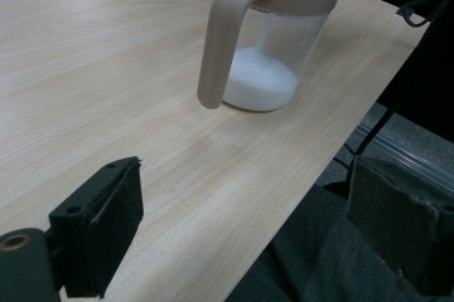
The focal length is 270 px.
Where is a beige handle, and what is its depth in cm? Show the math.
Pixel: (223, 48)
Edge pixels: (204, 47), (232, 55)
Size in pixels = sqrt((232 - 204)^2 + (55 - 47)^2) = 29 px
True size ≈ 1.6 cm
Depth = focal length * true size / size in pixels = 270 * 1.6 / 29 = 14.9 cm
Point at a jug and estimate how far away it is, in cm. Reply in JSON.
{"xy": [260, 40], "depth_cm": 16.7}
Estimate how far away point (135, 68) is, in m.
0.22
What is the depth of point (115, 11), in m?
0.28
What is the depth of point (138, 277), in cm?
12.3
